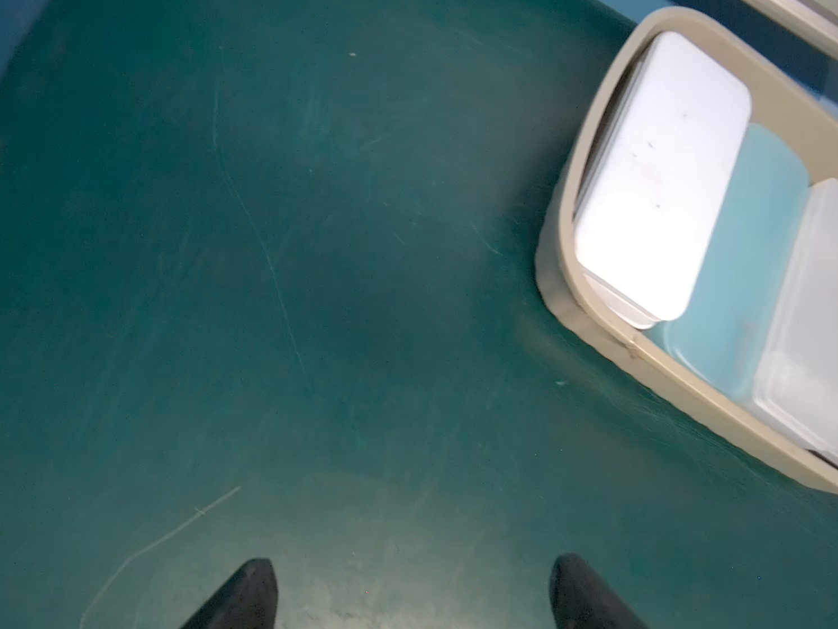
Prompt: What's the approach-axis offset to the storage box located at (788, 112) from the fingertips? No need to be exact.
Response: 27 cm

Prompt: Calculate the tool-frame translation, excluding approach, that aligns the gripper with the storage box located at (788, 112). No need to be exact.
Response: 29 cm to the right, 10 cm up

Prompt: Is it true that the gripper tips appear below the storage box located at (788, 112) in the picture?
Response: yes

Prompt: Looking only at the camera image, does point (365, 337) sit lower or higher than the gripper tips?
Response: higher

